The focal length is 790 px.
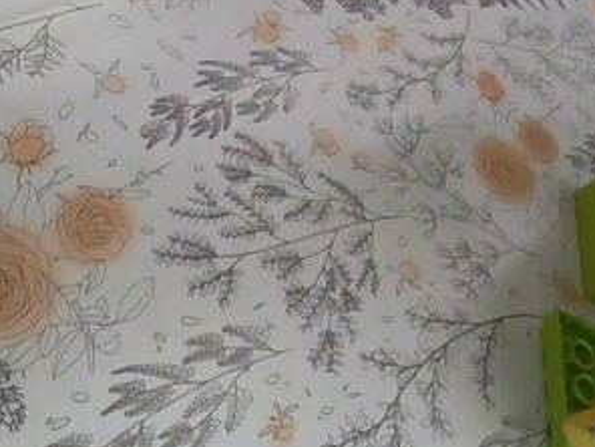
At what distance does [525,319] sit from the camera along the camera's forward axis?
368 millimetres

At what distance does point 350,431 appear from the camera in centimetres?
29.8

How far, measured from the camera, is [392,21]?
16.56 inches

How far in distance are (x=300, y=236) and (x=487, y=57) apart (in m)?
0.191

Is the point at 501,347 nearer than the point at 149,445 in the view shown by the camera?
No

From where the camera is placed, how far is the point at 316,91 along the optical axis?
36.8 centimetres

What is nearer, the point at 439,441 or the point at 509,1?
the point at 439,441

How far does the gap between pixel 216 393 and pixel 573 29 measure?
0.362 meters

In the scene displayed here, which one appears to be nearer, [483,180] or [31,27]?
[31,27]

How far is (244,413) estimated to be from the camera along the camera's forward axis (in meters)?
0.281

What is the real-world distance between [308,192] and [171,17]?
0.100 metres

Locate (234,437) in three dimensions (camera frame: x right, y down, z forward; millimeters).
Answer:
(-22, 72, 275)

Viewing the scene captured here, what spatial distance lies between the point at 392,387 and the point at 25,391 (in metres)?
0.140

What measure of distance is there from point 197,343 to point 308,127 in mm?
119

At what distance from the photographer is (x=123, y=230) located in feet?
0.943

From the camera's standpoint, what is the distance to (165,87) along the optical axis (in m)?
0.325

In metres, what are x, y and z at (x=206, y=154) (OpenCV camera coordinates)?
(-0.038, -0.029, 0.321)

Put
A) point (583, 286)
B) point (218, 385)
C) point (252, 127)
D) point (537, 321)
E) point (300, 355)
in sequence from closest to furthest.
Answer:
point (218, 385) → point (300, 355) → point (252, 127) → point (537, 321) → point (583, 286)

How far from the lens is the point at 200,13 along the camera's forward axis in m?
0.354

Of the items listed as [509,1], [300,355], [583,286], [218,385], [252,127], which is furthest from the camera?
[509,1]

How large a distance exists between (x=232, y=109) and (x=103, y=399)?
137 mm

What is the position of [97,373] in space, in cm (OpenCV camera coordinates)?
(-6.6, 4.9, 26.1)

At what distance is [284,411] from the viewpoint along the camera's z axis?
11.38 inches
